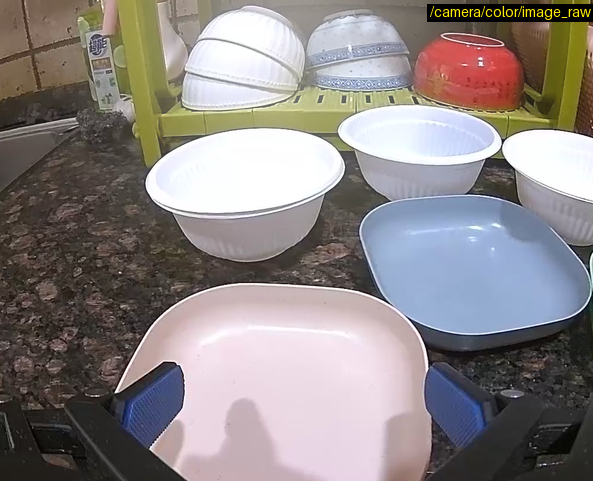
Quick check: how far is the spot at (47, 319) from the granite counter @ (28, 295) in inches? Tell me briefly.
About 1.6 inches.
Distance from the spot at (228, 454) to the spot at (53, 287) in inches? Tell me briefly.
About 7.6 inches, straight-line.
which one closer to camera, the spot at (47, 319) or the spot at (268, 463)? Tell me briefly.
The spot at (268, 463) sits closer.
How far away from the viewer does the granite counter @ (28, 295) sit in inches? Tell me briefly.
11.0 inches from the camera.
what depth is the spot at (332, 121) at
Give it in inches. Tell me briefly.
15.7 inches.
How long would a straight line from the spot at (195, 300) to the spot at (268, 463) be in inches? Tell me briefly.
I get 3.7 inches.
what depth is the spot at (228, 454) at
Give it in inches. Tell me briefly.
Roughly 6.8 inches from the viewpoint.
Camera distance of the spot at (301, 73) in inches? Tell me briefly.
Its depth is about 17.3 inches.
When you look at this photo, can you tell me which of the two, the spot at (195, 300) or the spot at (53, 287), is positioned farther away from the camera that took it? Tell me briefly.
The spot at (53, 287), I'd say.
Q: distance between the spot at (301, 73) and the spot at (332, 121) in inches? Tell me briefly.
Close to 3.2 inches.
